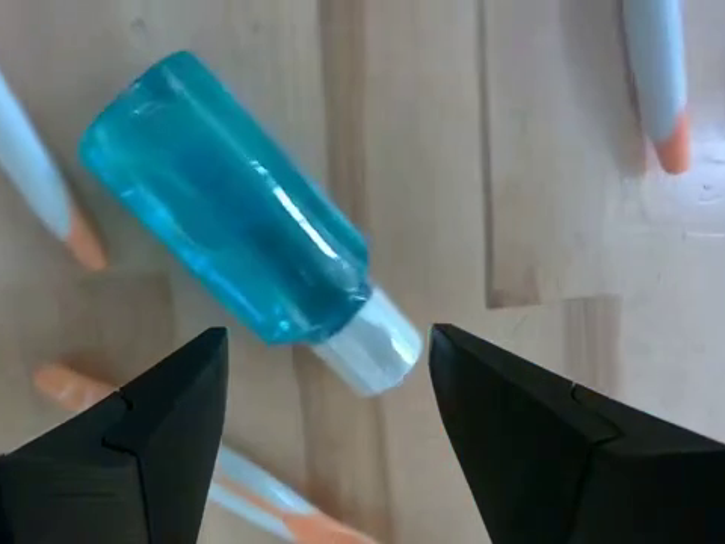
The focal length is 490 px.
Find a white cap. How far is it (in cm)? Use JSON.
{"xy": [373, 346], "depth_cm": 11.7}
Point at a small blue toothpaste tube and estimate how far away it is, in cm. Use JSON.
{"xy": [236, 227], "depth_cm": 11.0}
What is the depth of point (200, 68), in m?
0.112
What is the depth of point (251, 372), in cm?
13.4
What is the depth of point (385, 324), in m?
0.118
